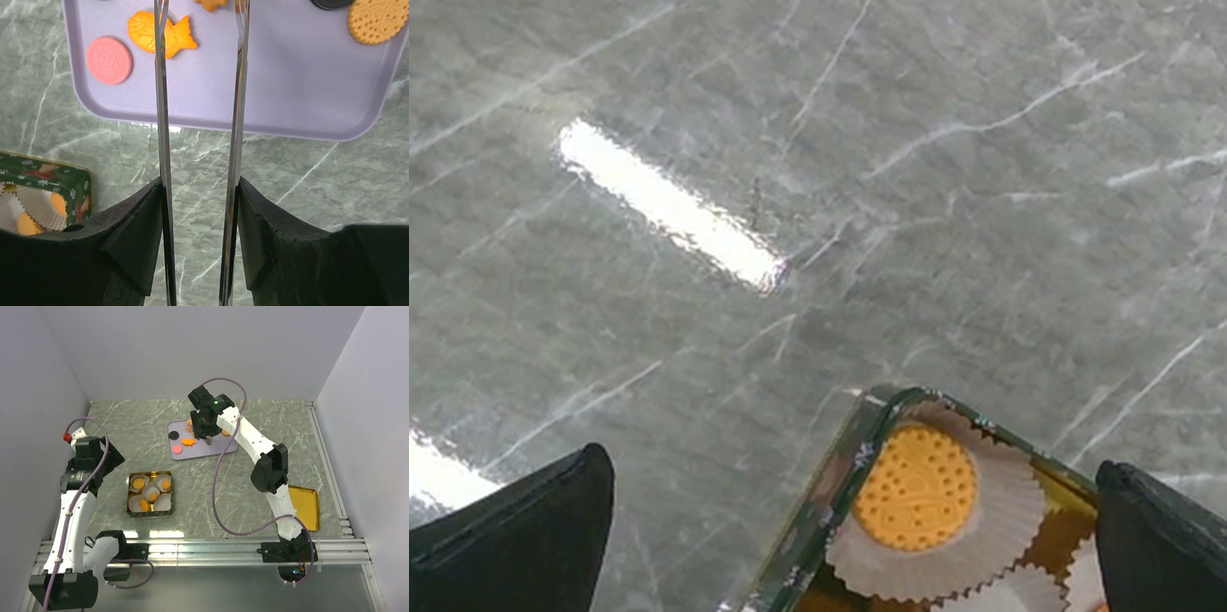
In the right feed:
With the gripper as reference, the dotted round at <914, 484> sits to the right.
